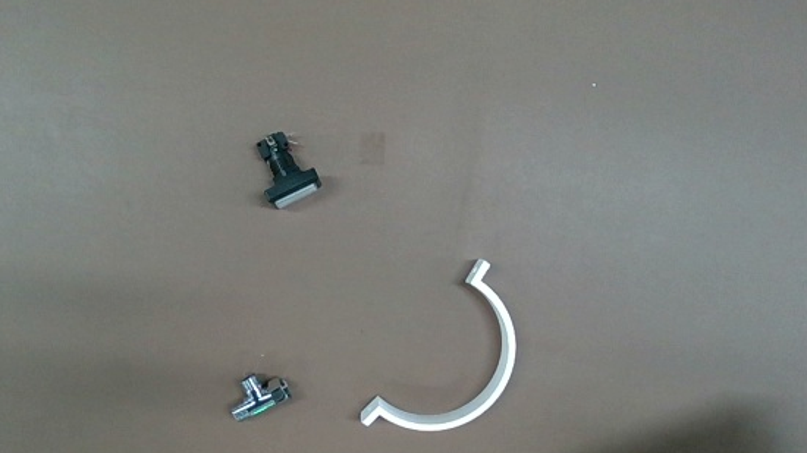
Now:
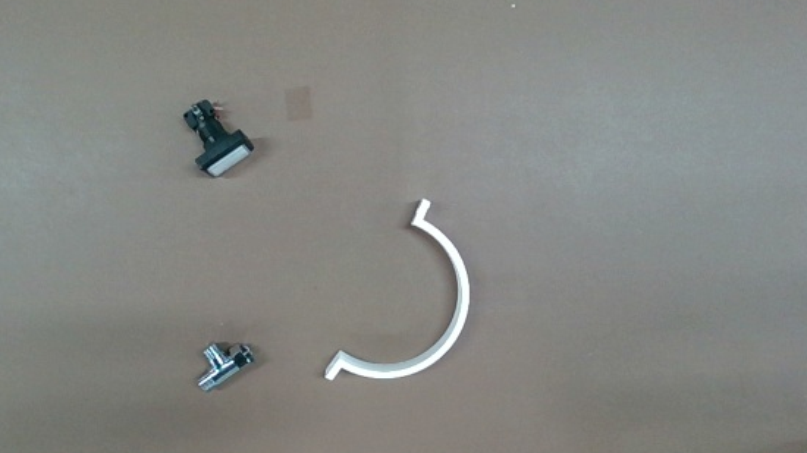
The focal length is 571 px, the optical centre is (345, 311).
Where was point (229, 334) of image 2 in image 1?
[269, 367]
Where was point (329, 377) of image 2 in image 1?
[365, 422]
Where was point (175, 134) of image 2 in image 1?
[244, 160]
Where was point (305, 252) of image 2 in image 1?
[358, 295]
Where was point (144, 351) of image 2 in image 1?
[180, 372]
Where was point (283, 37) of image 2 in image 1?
[367, 81]
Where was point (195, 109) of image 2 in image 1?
[270, 140]
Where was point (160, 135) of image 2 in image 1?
[229, 160]
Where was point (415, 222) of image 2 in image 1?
[470, 280]
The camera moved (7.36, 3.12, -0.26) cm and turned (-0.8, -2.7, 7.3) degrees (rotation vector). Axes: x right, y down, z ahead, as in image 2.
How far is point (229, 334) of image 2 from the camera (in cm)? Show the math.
In image 1: (269, 367)
Lens distortion: small
Without the rotation = (269, 367) rotated by (0.8, 2.7, -7.3) degrees = (303, 366)
Disparity in x = 303 - 229 = 74 px
Pixels from centre = 303 - 345 = -42 px
Depth = (focal length * move right - pixels from centre * move ahead) / disparity = (571 * 7.36 - (-42) * (-0.26)) / 74 = (4202.56 - 10.92) / 74 = 4191.64 / 74 = 56.6 cm
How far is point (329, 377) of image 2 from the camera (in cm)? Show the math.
In image 1: (365, 422)
Lens distortion: small
Without the rotation = (365, 422) rotated by (0.8, 2.7, -7.3) degrees = (405, 409)
Disparity in x = 405 - 329 = 76 px
Pixels from centre = 405 - 345 = 60 px
Depth = (focal length * move right - pixels from centre * move ahead) / disparity = (571 * 7.36 - 60 * (-0.26)) / 76 = (4202.56 - (-15.6)) / 76 = 4218.16 / 76 = 55.5 cm
